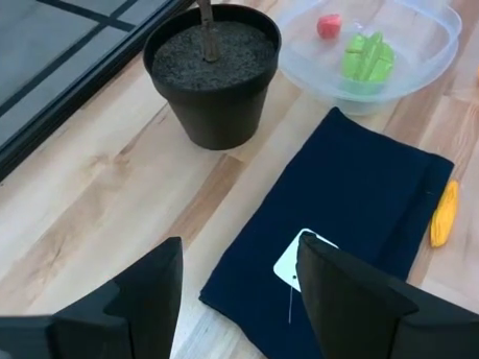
The dark blue cloth at pixel (356, 191) is located 23 cm from the end effector's fingertips.
